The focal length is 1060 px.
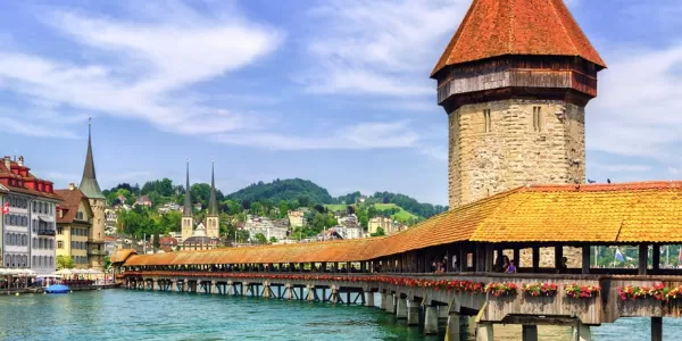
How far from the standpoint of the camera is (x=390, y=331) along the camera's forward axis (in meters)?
44.2

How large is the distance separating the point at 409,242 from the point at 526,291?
52.0ft

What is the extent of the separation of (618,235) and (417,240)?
14.4 metres

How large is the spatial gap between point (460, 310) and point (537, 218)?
6.79m

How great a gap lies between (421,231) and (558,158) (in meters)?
10.6

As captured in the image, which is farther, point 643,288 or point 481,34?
point 481,34

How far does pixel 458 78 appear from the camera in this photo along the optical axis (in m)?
51.1

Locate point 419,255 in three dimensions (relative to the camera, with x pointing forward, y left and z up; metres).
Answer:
(43.91, -3.28, -3.52)

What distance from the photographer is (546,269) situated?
36562 millimetres

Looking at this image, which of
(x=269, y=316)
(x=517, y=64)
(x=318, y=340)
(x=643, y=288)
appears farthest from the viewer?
(x=269, y=316)

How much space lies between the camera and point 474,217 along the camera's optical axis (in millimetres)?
29859

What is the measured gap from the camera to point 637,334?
45.1 meters

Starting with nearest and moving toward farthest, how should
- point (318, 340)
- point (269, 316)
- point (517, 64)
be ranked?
point (318, 340) → point (517, 64) → point (269, 316)

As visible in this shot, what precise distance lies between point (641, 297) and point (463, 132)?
25.7 meters

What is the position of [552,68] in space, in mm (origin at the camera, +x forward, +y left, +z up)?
(49031, -9829, 4717)

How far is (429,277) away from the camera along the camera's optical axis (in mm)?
37375

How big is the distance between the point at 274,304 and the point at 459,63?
3066 centimetres

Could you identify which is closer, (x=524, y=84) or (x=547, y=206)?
(x=547, y=206)

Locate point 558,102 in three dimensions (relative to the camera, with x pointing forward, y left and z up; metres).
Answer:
(49.28, -10.14, 3.15)

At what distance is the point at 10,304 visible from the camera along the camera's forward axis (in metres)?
70.6

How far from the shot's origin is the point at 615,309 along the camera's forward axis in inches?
1016

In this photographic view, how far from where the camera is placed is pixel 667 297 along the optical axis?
25.2 m
